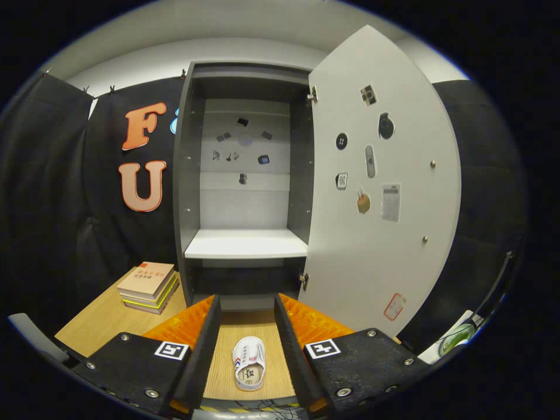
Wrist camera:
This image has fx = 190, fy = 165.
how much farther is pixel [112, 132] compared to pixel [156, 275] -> around 0.116 metres
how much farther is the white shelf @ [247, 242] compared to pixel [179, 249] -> around 0.146 metres
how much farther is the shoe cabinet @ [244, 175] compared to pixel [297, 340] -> around 0.623 metres
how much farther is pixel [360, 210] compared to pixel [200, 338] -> around 0.228 metres
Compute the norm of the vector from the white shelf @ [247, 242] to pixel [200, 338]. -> around 0.459 metres
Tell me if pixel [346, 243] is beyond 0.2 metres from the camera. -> yes
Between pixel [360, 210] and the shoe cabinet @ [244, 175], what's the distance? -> around 0.503 metres
